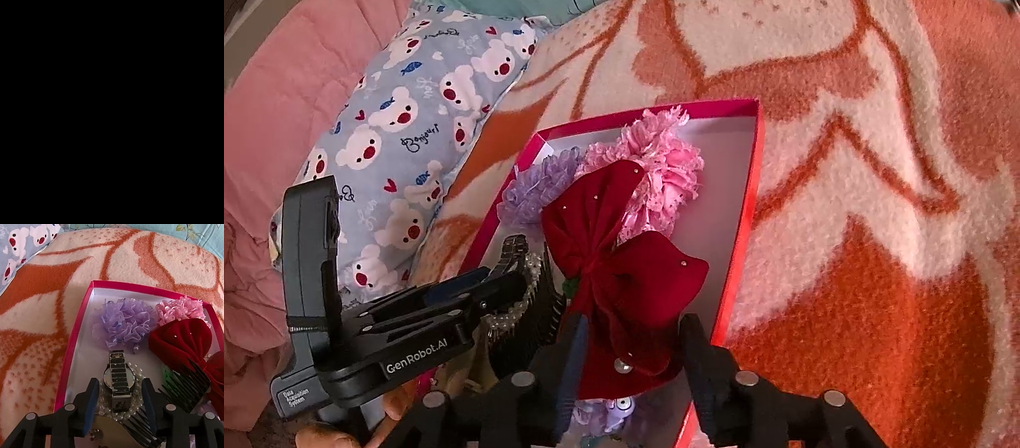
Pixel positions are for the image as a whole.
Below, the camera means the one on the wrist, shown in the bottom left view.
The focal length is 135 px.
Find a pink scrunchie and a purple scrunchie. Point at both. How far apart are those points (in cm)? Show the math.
Pink scrunchie: pixel (179, 309), depth ≈ 15.8 cm
Purple scrunchie: pixel (124, 326), depth ≈ 14.2 cm
Offset across the image ≈ 7.7 cm
Depth offset = 15.8 - 14.2 = 1.6 cm
Distance = √(offset across the image² + depth offset²) = √(7.7² + 1.6²) = 7.9 cm
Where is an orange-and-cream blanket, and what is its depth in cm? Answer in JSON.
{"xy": [28, 339], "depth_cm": 15.5}
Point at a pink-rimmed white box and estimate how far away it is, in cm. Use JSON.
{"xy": [74, 344], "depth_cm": 14.1}
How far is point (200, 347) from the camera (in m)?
0.13
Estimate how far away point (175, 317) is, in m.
0.15
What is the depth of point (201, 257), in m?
0.25
